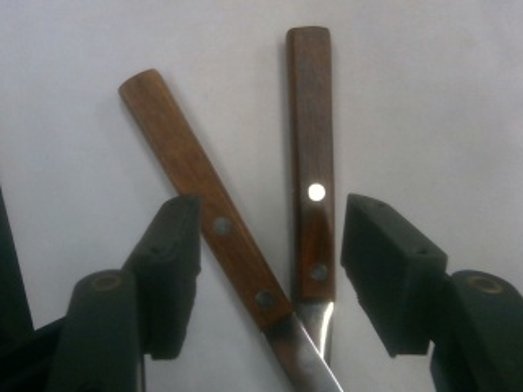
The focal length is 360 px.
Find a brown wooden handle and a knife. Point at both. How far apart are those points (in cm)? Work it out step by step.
Brown wooden handle: at (308, 51), depth ≈ 12.7 cm
Knife: at (144, 93), depth ≈ 12.3 cm
Gap across the image ≈ 6.0 cm
Depth gap = 12.7 - 12.3 = 0.4 cm
Total distance = √(gap across the image² + depth gap²) = √(6.0² + 0.4²) = 6.0 cm
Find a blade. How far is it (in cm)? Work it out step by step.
Position in the image: (306, 369)
Edge pixels: (285, 371), (317, 352)
Size in pixels = √((317 - 285)² + (371 - 352)²) = 37 px
Physical size ≈ 1.2 cm
Depth = focal length × physical size / size in pixels = 360 × 1.2 / 37 = 11.7 cm
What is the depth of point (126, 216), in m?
0.129
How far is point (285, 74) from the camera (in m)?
0.136
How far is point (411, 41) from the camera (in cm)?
14.0
